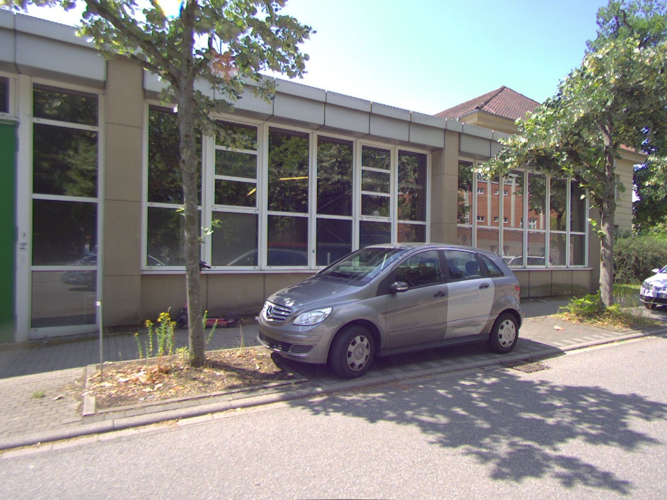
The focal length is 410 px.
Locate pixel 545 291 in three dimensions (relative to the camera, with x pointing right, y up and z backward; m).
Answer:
(7.11, -1.35, -13.50)

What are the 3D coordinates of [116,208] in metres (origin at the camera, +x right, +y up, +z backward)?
(-3.66, 0.67, -7.09)

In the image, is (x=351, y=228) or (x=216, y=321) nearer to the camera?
(x=216, y=321)

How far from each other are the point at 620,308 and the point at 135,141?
1068 centimetres

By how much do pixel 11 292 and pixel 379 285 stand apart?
19.8 feet

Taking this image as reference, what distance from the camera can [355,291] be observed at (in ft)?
16.5

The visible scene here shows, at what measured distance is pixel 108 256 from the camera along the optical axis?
278 inches

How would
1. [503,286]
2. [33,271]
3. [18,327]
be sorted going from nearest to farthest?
[503,286] < [18,327] < [33,271]

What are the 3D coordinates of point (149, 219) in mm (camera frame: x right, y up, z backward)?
(-3424, 548, -7806)

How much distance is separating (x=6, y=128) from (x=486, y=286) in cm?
792

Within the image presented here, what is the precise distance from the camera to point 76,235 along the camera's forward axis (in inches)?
287

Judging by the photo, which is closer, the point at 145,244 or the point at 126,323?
the point at 126,323

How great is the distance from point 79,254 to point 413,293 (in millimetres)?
5825

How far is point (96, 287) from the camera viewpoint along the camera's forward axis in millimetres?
7411

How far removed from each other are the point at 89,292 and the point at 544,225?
43.1 feet

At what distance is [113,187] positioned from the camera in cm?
710

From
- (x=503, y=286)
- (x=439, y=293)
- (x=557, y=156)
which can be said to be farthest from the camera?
(x=557, y=156)

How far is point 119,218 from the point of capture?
7.17 m

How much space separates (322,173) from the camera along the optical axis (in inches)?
474

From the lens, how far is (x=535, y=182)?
16.8 m

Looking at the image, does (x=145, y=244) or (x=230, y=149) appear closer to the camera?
(x=230, y=149)

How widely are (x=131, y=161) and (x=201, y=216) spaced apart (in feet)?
5.19

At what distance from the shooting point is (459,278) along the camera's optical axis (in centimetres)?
577
